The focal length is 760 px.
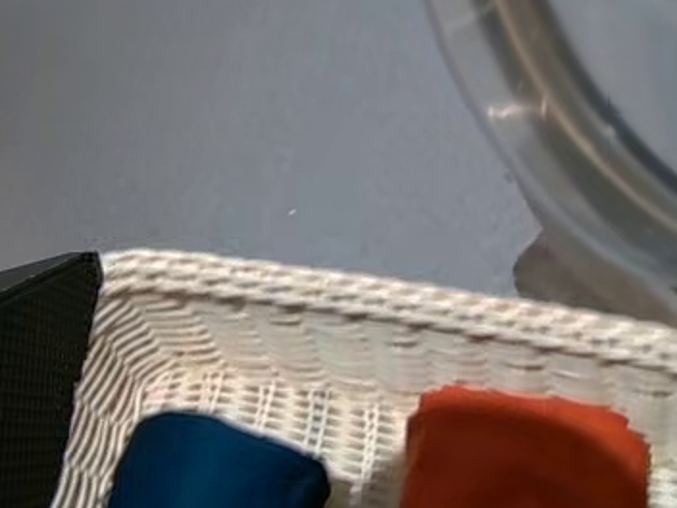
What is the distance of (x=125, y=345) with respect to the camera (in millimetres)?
316

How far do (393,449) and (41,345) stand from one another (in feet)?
0.756

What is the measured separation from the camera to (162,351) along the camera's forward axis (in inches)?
12.51

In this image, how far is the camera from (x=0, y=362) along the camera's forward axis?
0.086m

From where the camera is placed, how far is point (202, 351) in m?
0.316

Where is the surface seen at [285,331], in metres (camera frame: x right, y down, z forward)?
(-0.021, 0.030, 0.299)

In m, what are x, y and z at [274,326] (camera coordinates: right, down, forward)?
(-0.025, 0.028, 0.299)

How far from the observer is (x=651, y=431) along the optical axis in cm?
27.2

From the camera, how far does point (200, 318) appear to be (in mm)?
308

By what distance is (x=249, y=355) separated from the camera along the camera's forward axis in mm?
311

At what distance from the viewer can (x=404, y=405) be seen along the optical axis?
1.013 ft

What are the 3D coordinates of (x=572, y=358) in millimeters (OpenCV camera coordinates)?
(84, 37, 271)

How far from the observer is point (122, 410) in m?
0.327
